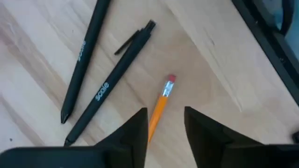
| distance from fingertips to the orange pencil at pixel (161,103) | 18 mm |
